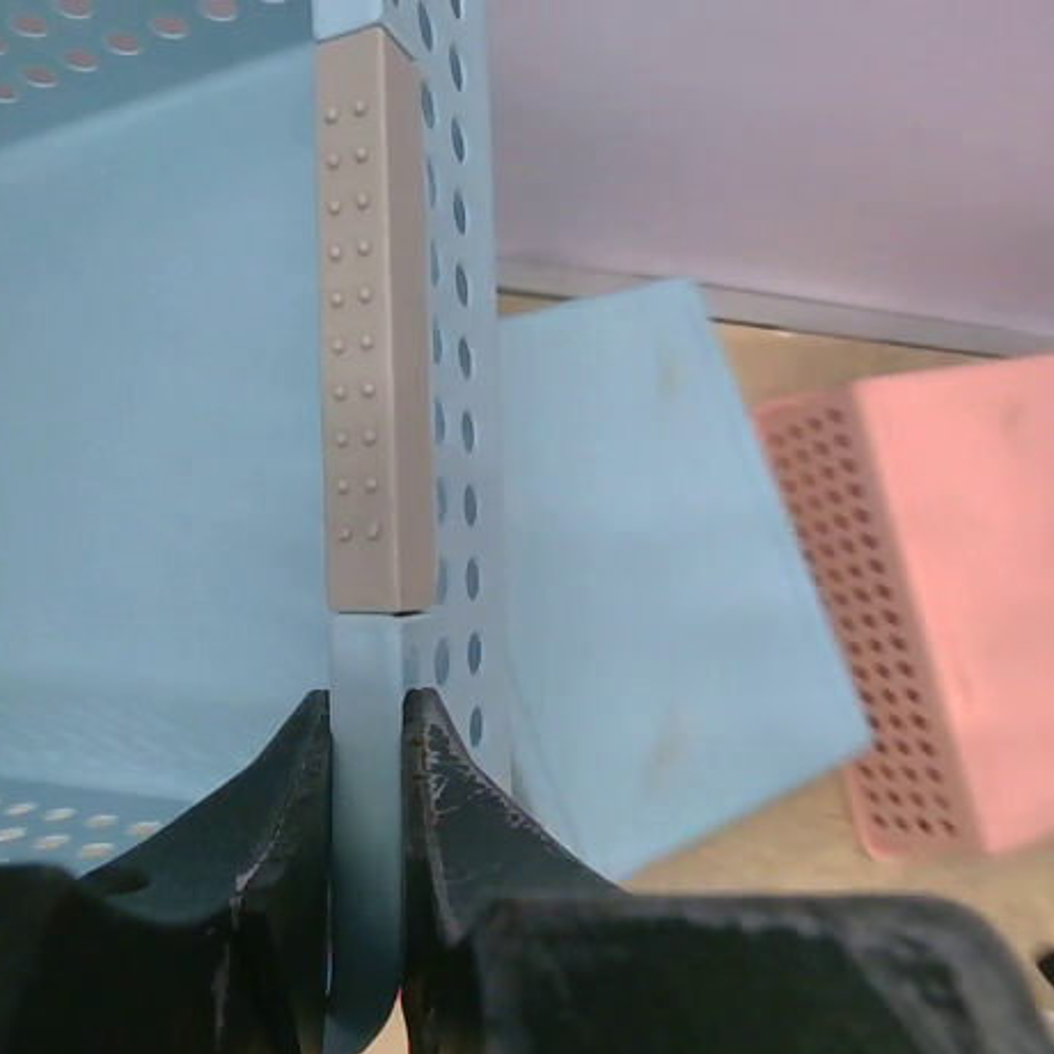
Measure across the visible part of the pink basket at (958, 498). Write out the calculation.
True size ~ 26.0 cm
Edge pixels: (926, 375), (1037, 836)
Apparent size = sqrt((1037 - 926)**2 + (836 - 375)**2) = 474 px
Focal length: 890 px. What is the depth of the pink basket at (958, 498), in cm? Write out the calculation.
Distance from the camera = focal length * true size / apparent size = 890 * 26.0 / 474 = 48.8 cm
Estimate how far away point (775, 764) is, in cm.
43.3
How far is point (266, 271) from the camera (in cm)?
22.1
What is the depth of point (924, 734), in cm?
48.7
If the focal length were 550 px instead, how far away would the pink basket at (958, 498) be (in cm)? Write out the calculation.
Distance from the camera = focal length * true size / apparent size = 550 * 26.0 / 474 = 30.2 cm
